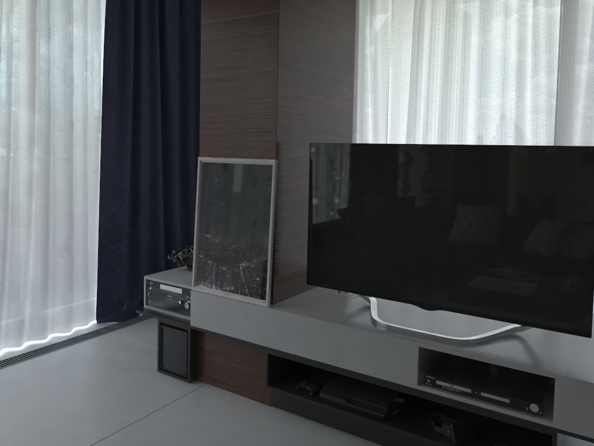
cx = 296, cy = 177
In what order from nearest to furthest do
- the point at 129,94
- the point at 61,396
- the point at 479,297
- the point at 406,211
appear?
the point at 479,297 < the point at 406,211 < the point at 61,396 < the point at 129,94

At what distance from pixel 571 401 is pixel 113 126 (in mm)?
3143

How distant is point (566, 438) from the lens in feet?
7.47

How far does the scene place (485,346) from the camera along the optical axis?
200cm

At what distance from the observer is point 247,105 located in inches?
99.4

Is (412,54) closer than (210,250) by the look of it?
No

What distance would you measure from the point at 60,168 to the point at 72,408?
60.7 inches

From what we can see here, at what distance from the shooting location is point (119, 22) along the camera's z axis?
3660mm

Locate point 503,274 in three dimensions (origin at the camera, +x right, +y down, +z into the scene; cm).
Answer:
(82, 39, 204)

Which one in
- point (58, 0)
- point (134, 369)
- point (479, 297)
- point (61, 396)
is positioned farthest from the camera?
point (58, 0)

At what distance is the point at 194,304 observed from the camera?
2687mm

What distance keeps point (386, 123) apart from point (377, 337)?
76.6 inches

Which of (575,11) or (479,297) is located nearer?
(479,297)

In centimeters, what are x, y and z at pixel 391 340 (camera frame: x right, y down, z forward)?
(38, 66, 209)

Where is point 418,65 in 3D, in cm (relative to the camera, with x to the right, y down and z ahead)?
(84, -77, 356)

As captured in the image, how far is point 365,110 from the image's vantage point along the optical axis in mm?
3824

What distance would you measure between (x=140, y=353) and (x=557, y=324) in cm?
232

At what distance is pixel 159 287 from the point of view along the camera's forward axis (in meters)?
2.93

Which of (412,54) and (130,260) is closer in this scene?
(412,54)

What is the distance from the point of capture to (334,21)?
285cm

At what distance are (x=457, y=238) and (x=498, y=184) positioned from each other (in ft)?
0.92

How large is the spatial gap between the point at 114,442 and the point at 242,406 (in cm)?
61

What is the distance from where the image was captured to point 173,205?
410 centimetres
